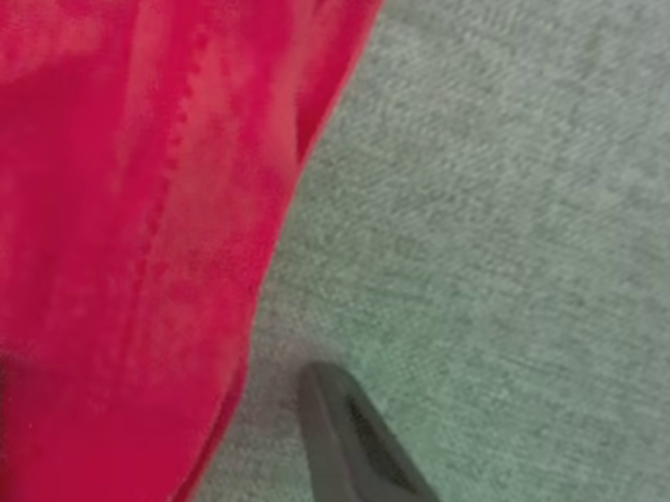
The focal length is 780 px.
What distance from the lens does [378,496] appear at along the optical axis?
85 mm

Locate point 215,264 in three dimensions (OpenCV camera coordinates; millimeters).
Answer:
(-13, 2, 86)

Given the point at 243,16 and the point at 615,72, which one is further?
the point at 615,72

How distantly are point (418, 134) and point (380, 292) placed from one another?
21 mm

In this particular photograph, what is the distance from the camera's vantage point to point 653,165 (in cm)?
11.4

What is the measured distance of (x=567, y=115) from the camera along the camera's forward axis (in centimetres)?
10.9

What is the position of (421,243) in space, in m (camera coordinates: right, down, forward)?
(0.010, -0.001, 0.105)

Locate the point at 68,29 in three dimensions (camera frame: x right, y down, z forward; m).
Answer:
(-0.029, -0.025, 0.083)

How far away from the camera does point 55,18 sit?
3.23 inches

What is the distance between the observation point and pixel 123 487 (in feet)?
0.29

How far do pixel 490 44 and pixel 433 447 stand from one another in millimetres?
52

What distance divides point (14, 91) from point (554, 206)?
70 mm

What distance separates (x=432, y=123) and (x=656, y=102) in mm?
31

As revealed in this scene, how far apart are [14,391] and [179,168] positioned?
3.4cm

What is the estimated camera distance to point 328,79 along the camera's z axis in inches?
3.76

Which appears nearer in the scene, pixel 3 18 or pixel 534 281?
pixel 3 18

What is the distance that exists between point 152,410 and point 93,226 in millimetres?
22

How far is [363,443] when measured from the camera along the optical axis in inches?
3.68

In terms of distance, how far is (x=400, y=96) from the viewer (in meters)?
0.10

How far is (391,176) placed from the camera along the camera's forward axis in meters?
0.10

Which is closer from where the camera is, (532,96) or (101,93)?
(101,93)
